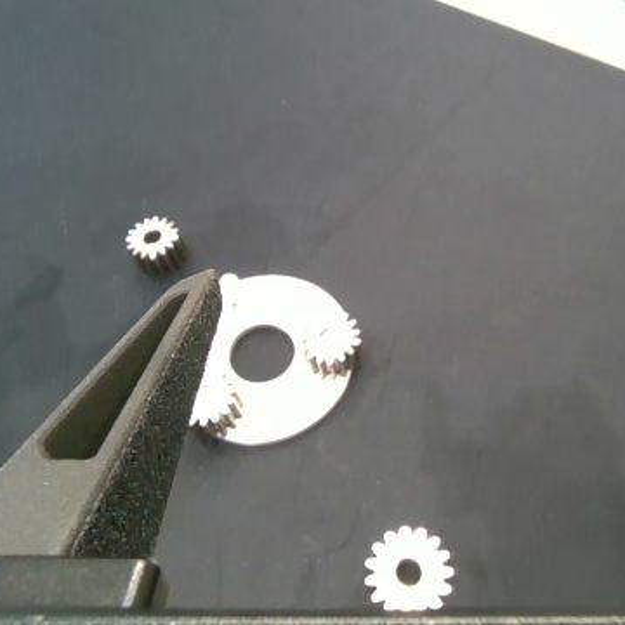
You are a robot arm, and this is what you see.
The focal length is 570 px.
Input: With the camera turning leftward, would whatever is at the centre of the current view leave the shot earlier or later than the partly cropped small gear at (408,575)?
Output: later
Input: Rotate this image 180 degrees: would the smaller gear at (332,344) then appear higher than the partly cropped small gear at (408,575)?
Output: no
